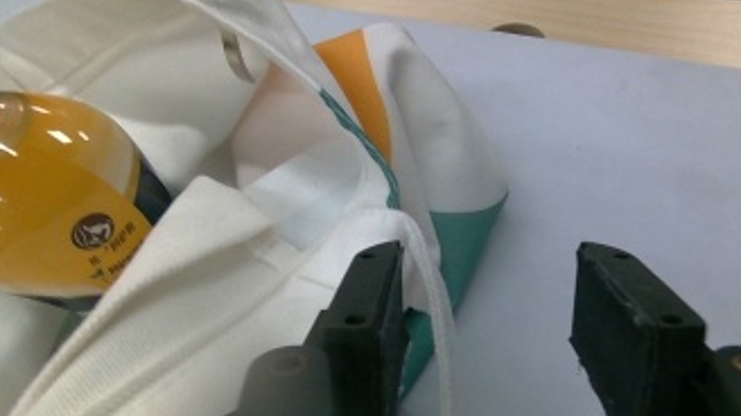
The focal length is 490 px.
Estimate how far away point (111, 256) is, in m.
0.148
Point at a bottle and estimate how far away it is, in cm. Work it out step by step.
Pixel: (68, 200)
Endpoints: (11, 290), (80, 101)
Apparent size = √((80 − 11)² + (290 − 101)²) = 201 px
True size ≈ 5.8 cm
Distance = focal length × true size / apparent size = 490 × 5.8 / 201 = 14.1 cm
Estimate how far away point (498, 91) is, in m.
0.302
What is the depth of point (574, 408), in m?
0.203
